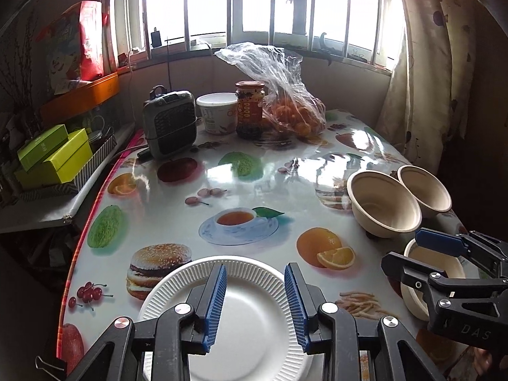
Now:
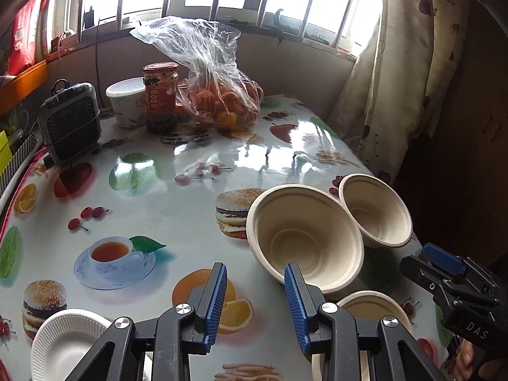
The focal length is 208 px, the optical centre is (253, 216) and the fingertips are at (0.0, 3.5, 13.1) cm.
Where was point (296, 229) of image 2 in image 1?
[373, 203]
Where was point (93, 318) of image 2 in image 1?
[243, 260]
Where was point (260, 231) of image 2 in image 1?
[354, 199]
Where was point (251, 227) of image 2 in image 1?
[351, 193]
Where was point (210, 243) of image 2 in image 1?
[316, 211]
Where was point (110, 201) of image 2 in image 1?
[225, 184]
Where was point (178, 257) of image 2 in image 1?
[295, 220]
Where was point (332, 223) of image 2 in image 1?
[397, 197]
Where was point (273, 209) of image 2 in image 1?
[358, 187]
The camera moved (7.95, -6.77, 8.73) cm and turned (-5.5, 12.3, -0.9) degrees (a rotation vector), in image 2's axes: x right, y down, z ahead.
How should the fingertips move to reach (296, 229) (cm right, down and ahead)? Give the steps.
Same point in image 1: (373, 203)
Lens distortion: large, but it mostly cancels out here
Corrected for the turn = (373, 203) rotated by (5.5, -12.3, 0.9) degrees = (320, 186)
Parallax in y = 186 − 229 = -43 px
Pixels from centre = 186 − 216 = -30 px
Depth = (focal length × move down − pixels from centre × move ahead) / parallax = (208 × (-6.77) − (-30) × 8.73) / (-43) = (-1408.16 − (-261.9)) / (-43) = -1146.26 / (-43) = 26.7 cm
Right of the camera = (x − centre x) × depth / focal length = (296 − 253) × 26.7 / 208 = 5.5 cm
Down from the camera = (y − centre y) × depth / focal length = (229 − 216) × 26.7 / 208 = 1.7 cm
From the fingertips = (right, down, depth) − fingertips = (5.5, 1.7, 26.7) − (0.0, 3.5, 13.1) = (5.5, -1.8, 13.6) cm
Between the fingers? no
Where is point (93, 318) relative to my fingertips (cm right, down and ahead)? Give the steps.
Same point in image 1: (243, 260)
Lens distortion: too large to triangulate
Depth ≈ 12.9 cm
Right of the camera ≈ -14.5 cm
Down from the camera ≈ 9.2 cm
From the fingertips = (right, down, depth) − fingertips = (-14.5, 9.2, 12.9) − (0.0, 3.5, 13.1) = (-14.5, 5.7, -0.2) cm
Between the fingers? no
